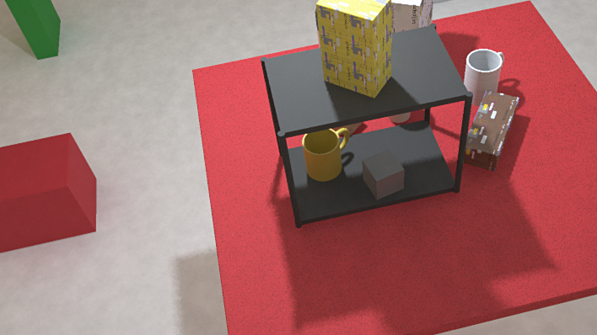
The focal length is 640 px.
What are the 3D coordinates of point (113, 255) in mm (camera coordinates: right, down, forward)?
(-661, 315, 2332)

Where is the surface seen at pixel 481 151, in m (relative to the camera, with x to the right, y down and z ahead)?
(0.358, -0.031, 1.247)

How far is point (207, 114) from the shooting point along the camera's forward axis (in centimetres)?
146.3

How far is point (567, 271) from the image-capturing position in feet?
3.662

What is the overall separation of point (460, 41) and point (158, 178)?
4.659 ft

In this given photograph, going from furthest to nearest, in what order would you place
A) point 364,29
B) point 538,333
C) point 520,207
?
point 538,333
point 520,207
point 364,29

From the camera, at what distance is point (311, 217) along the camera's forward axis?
1235 mm

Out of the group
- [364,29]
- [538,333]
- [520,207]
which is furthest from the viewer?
[538,333]

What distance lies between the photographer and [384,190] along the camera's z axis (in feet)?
4.043

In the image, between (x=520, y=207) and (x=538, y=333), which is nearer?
(x=520, y=207)

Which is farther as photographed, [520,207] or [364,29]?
[520,207]

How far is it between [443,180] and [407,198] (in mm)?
82

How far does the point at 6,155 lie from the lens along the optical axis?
2316mm

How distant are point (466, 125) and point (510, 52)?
48.1cm

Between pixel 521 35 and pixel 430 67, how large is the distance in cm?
54.1

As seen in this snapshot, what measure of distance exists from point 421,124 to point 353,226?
28.7cm

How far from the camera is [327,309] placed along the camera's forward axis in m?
1.123

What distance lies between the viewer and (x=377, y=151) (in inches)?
52.02

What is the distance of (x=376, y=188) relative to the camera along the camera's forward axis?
3.988ft

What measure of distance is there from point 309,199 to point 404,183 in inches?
7.43

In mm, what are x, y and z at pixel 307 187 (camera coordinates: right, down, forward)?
(18, 40, 1283)

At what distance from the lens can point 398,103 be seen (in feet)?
3.460
